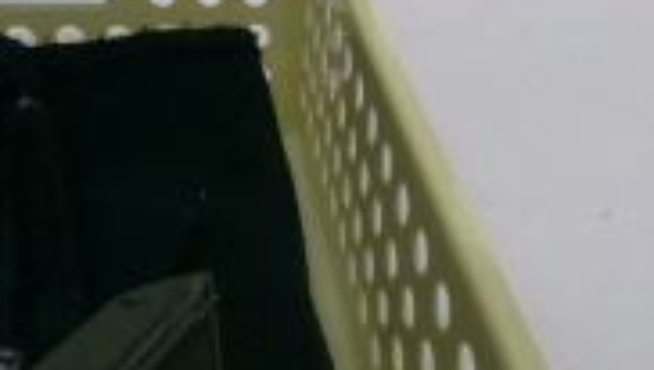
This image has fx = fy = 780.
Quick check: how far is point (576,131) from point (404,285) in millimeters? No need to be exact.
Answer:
Close to 181 millimeters.
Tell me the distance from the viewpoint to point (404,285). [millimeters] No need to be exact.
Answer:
Somewhere near 166 millimeters.
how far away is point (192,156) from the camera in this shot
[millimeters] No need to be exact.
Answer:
Close to 243 millimeters.
